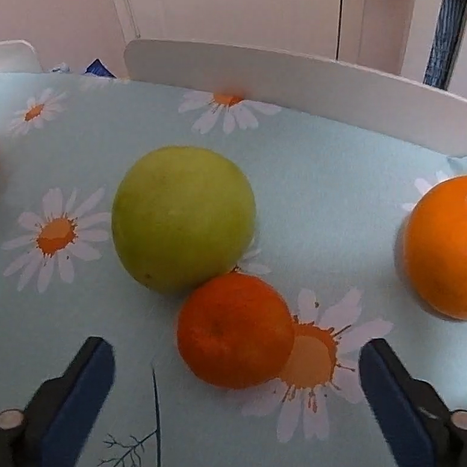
Does the small tangerine have a width above 0.06 m?
Options: Yes | No
Answer:
No
camera frame: the location of the loose green apple @ (183, 217) relative to the small tangerine @ (235, 330), as left/right, up/down, forward/back distances?
Options: 0.016 m to the left, 0.034 m up and 0.007 m forward | 0.016 m to the left, 0.034 m down and 0.007 m forward
Answer:
0.016 m to the left, 0.034 m up and 0.007 m forward
